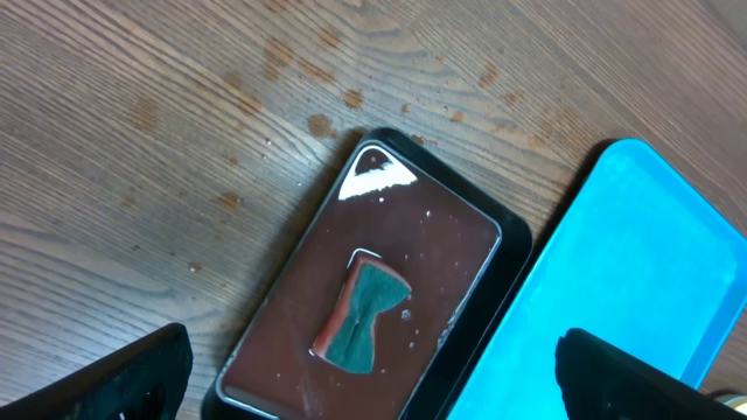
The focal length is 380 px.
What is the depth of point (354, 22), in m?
0.316
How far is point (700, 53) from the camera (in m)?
0.430
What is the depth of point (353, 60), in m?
0.319
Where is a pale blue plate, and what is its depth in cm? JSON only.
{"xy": [636, 279], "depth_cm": 43.3}
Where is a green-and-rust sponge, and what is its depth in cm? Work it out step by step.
Pixel: (375, 289)
Opposite edges: (337, 365), (387, 266)
Apparent size = √((387 − 337)² + (365 − 266)²) = 111 px
Physical size ≈ 9.5 cm
Distance = focal length × physical size ÷ apparent size = 380 × 9.5 ÷ 111 = 32.5 cm
